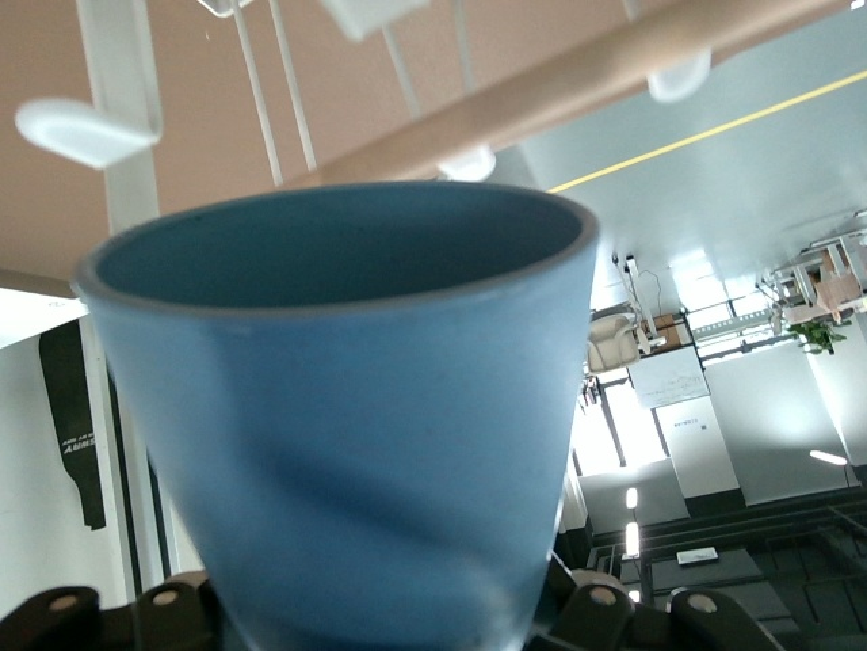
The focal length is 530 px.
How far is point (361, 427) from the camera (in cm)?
6.7
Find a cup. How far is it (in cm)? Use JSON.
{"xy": [337, 422], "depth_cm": 6.6}
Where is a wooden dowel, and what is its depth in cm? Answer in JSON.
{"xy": [568, 87], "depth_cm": 12.7}
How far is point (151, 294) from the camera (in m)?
0.096
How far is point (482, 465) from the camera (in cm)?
7.6
